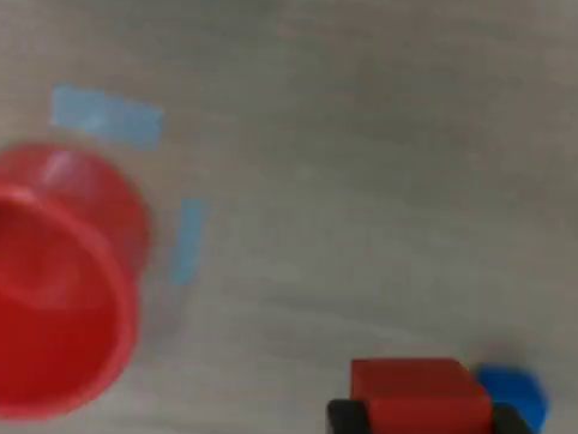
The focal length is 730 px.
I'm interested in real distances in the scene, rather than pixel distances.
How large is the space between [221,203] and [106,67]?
0.239 ft

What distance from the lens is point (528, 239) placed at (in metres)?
0.319

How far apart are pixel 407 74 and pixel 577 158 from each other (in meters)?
0.079

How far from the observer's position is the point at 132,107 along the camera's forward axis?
29.5cm

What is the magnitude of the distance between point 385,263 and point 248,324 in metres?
0.069

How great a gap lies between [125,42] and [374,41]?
0.098 m

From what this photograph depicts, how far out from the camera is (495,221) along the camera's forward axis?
0.315 m

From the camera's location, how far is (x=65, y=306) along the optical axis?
1.029 ft

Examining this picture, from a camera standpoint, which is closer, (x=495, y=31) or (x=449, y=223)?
(x=495, y=31)

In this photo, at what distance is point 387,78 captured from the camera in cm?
29.0

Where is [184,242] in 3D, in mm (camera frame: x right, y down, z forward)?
(-46, 11, 320)

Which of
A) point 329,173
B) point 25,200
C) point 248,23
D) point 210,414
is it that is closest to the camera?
point 25,200

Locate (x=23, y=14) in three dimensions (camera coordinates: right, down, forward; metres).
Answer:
(-0.102, -0.078, 0.281)

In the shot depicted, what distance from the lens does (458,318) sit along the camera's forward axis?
1.101 feet

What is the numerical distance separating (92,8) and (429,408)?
204 mm

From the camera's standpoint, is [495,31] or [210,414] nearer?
[495,31]

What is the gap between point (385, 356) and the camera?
0.344 m

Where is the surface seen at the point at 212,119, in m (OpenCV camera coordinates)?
(-0.031, -0.040, 0.297)

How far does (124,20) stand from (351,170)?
0.359 feet

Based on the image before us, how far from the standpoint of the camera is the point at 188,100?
294 millimetres

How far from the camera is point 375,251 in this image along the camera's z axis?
12.66 inches

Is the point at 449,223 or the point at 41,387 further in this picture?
the point at 449,223

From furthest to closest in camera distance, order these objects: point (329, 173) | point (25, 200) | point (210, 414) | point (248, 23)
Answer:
point (210, 414) > point (329, 173) > point (248, 23) > point (25, 200)
